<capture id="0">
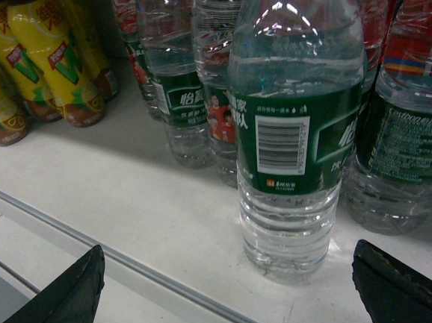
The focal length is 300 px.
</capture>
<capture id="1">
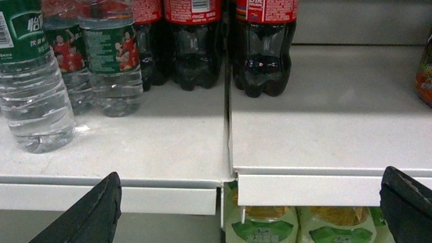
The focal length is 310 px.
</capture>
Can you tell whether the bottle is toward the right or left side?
left

